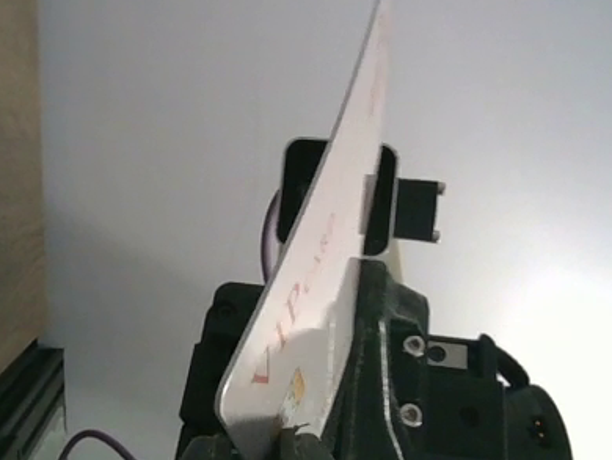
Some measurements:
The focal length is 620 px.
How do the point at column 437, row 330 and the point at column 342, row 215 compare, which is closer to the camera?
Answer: point at column 342, row 215
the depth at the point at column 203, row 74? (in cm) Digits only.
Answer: 70.7
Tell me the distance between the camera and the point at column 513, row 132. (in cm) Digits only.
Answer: 77.7
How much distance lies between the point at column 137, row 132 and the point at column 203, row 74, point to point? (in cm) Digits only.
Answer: 10.1
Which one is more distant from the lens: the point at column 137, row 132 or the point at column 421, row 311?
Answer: point at column 137, row 132
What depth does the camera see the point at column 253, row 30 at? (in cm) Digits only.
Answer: 71.4
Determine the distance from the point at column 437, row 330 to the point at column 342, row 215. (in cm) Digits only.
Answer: 69.5
